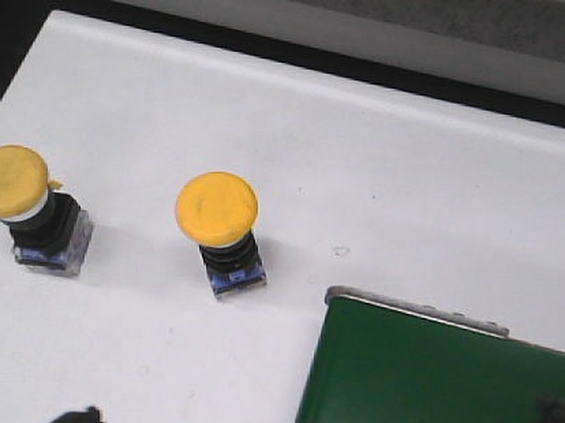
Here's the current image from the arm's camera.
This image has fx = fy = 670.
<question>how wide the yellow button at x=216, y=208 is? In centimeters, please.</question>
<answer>3.6 centimetres</answer>
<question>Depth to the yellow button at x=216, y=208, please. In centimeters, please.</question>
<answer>30.5 centimetres</answer>
